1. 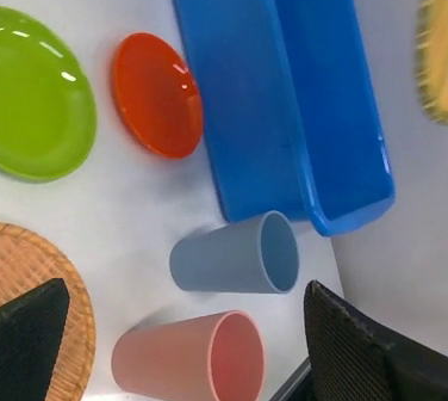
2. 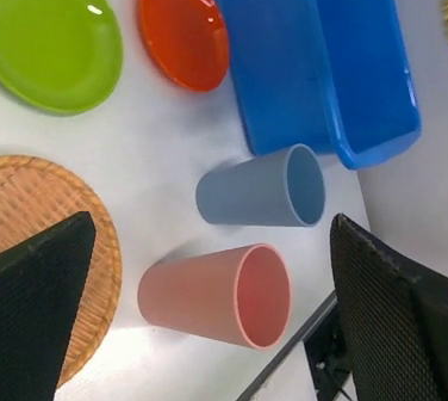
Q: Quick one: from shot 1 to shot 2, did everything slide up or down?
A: up
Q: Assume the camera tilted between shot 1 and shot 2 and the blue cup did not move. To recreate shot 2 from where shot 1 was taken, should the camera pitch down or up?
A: down
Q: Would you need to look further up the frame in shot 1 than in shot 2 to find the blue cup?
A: no
